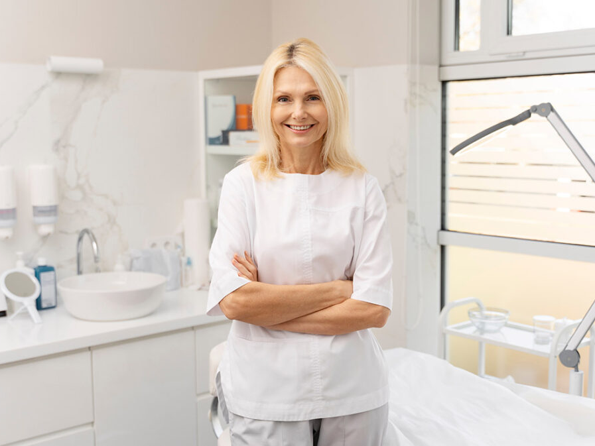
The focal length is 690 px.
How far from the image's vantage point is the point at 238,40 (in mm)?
3203

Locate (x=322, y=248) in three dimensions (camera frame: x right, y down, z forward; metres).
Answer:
(0.06, 0.06, 1.56)

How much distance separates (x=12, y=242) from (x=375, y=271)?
5.33ft

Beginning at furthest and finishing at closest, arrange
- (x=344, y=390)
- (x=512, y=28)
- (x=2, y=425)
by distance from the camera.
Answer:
(x=512, y=28)
(x=2, y=425)
(x=344, y=390)

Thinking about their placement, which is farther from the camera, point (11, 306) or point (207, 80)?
point (207, 80)

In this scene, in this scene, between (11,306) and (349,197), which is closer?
(349,197)

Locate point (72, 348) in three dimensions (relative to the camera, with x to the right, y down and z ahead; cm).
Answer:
(-74, 41, 225)

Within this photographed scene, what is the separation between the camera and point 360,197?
161 centimetres

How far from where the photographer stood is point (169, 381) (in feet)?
8.22

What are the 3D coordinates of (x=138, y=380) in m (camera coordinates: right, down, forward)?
(-0.56, 0.56, 2.43)

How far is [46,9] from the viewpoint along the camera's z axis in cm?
262

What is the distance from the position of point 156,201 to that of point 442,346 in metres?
1.34

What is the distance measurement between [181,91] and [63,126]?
21.9 inches

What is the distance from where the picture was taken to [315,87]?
1575 mm

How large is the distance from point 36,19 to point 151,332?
1.26 metres

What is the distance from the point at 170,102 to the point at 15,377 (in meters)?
1.34

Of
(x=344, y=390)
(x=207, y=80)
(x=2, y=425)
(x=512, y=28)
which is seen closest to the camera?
(x=344, y=390)

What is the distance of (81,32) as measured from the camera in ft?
8.89

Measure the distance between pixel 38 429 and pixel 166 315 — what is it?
57 cm

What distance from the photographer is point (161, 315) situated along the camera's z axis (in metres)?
2.52

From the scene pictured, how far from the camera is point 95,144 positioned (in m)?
2.77

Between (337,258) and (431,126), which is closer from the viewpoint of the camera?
(337,258)

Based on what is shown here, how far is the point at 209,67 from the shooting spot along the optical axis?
3110 millimetres
